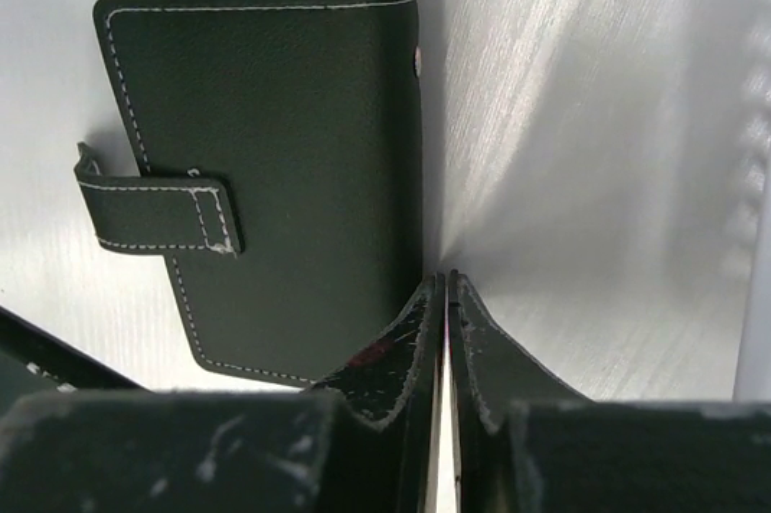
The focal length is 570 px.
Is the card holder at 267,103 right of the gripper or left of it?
For alignment with the card holder at 267,103, the direction of travel is left.
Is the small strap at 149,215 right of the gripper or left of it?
For alignment with the small strap at 149,215, the direction of travel is left.
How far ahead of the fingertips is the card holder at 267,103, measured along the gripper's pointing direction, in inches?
In the pointing direction, the distance still to close between the jaws and the card holder at 267,103 is 0.7 inches.
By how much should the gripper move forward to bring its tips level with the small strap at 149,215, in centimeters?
Along where the gripper points, the separation between its tips and the small strap at 149,215 is 1.0 centimeters.
